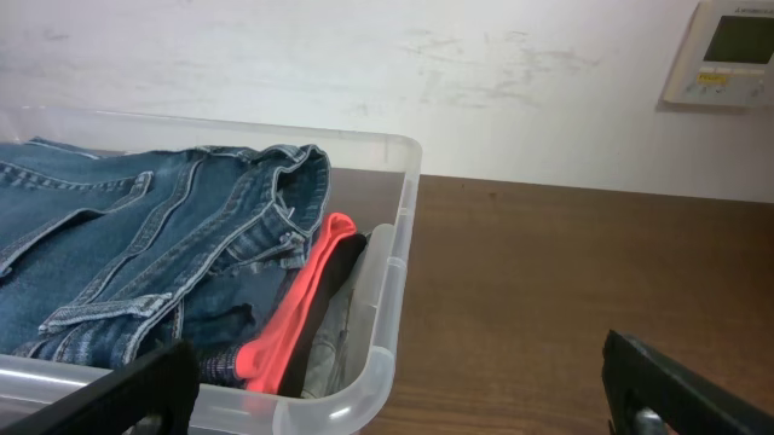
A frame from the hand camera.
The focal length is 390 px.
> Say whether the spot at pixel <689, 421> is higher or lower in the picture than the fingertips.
lower
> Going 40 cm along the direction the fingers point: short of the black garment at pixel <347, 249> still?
nope
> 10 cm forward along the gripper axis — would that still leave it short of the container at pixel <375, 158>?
yep
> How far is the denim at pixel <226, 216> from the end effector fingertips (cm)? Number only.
19.8
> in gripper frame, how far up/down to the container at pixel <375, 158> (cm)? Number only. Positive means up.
-3.0
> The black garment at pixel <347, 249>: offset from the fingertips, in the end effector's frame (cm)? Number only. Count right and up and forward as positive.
(-2.9, -8.0, 19.5)
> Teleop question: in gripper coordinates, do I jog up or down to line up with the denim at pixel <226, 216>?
down
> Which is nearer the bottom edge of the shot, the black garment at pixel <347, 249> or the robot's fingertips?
the robot's fingertips
